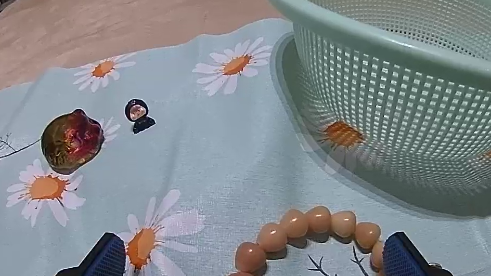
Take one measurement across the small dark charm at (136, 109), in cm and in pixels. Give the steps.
True size: about 2.2 cm
Opposite edges: (131, 99), (145, 129)
Size in pixels = sqrt((145 - 131)^2 + (129 - 99)^2) = 33 px
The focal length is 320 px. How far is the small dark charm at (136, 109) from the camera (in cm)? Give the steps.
Distance = focal length * true size / size in pixels = 320 * 2.2 / 33 = 21.3 cm
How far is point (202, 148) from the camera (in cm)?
17.3
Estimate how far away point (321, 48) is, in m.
0.144
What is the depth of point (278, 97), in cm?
19.0
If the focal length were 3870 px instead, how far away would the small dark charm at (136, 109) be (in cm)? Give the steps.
Distance = focal length * true size / size in pixels = 3870 * 2.2 / 33 = 258.0 cm
